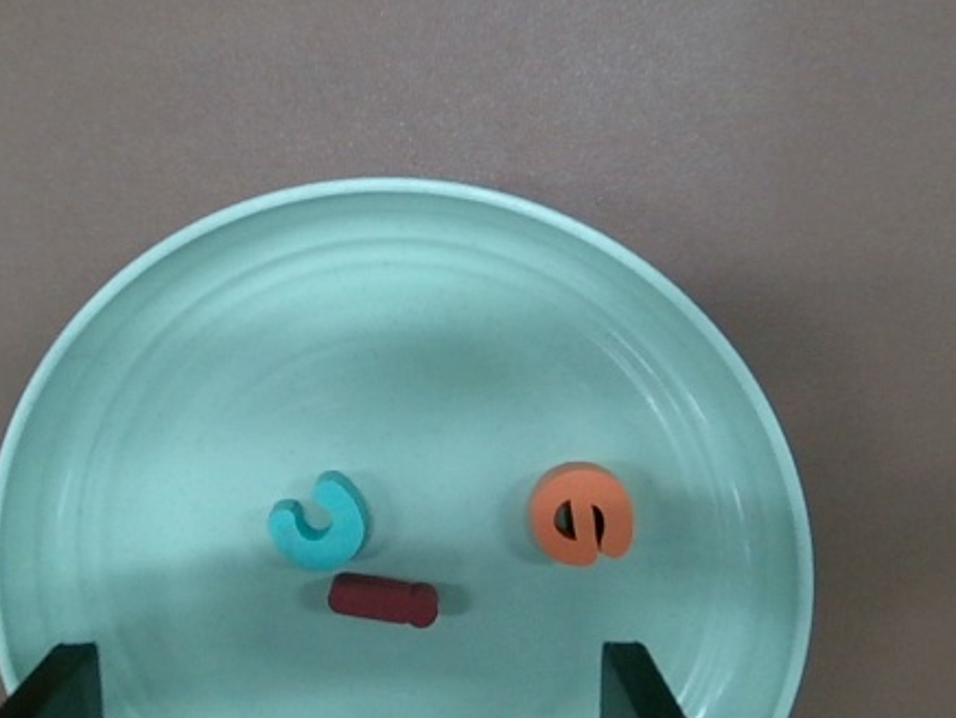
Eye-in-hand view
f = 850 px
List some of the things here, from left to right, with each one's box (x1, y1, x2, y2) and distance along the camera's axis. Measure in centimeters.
1. dark red cylinder: [328, 571, 440, 628], 21.7 cm
2. orange letter: [529, 462, 634, 567], 21.0 cm

